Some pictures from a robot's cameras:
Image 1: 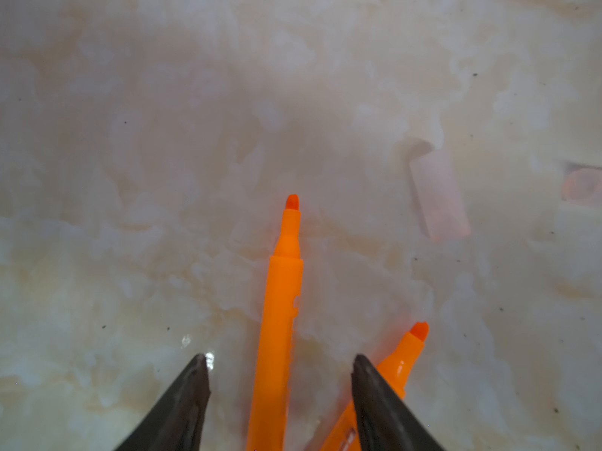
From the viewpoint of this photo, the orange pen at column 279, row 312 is 10.2 cm away.
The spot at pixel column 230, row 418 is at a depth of 10.9 cm.
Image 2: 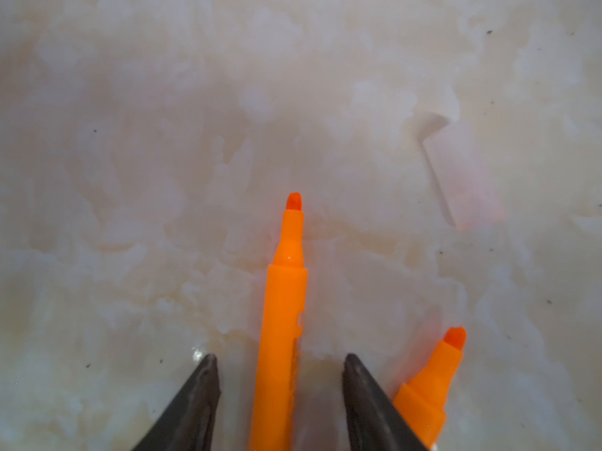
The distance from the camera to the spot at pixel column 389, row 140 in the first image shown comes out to 12.5 cm.
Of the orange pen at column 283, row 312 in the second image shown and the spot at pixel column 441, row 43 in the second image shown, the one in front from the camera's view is the orange pen at column 283, row 312 in the second image shown.
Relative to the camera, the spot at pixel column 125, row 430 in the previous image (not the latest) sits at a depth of 10.5 cm.
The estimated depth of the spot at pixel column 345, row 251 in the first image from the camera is 11.9 cm.
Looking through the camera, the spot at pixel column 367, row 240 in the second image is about 10.3 cm away.
